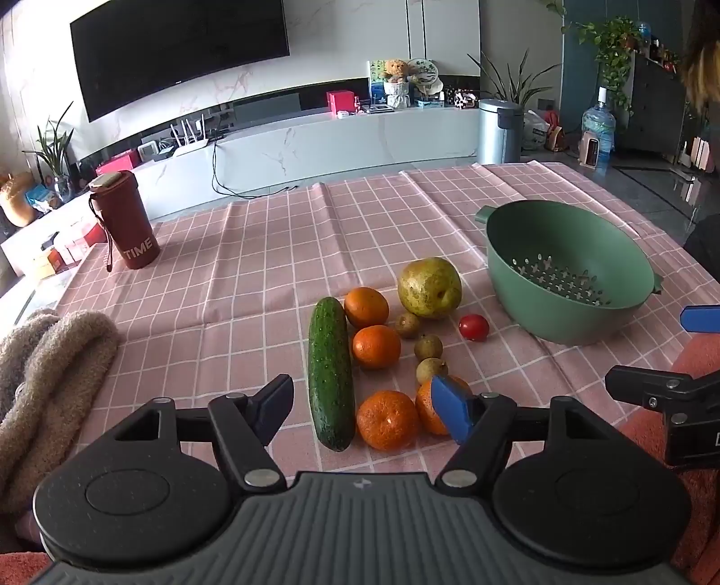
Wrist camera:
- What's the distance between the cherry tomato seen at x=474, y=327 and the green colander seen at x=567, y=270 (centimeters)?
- About 18.4 centimeters apart.
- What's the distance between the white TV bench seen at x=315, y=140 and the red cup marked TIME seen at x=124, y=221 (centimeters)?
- About 134.7 centimeters apart.
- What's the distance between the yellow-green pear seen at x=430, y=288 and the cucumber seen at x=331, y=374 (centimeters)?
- About 11.5 centimeters apart.
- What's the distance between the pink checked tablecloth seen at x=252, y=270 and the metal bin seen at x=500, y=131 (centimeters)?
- About 150.6 centimeters apart.
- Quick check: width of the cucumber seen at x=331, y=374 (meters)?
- It's about 0.035 meters across.
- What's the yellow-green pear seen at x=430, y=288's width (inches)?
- It's about 2.4 inches across.
